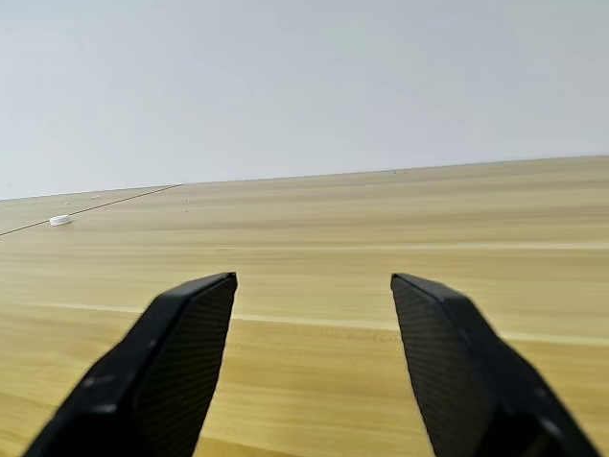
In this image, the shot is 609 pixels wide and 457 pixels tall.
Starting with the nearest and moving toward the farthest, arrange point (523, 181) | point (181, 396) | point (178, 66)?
point (181, 396)
point (523, 181)
point (178, 66)

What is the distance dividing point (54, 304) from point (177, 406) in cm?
26.8

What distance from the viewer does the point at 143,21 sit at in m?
0.60

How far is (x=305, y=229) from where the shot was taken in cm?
34.7

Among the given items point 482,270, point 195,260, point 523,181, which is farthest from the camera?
point 523,181

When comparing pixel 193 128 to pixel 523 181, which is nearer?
pixel 523 181

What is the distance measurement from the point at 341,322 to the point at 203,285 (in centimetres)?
12.6

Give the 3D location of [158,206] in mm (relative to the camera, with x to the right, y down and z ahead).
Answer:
(-281, -41, 570)

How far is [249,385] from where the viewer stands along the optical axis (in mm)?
146

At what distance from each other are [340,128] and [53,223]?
1.807 feet

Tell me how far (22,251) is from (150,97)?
405mm

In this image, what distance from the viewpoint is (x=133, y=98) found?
658mm

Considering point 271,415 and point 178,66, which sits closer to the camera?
point 271,415

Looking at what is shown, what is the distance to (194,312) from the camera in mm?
70

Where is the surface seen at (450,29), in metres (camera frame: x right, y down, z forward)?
(0.242, -0.329, 0.494)

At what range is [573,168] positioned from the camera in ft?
1.58

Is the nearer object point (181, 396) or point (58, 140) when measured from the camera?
point (181, 396)

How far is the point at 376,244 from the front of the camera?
289 millimetres

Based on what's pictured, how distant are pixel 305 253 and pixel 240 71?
0.47 meters

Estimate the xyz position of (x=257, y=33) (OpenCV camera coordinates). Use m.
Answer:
(-0.086, -0.359, 0.560)

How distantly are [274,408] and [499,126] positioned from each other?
0.60 metres

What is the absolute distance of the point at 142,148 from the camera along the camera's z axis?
699 mm

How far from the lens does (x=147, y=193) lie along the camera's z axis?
70.0 centimetres
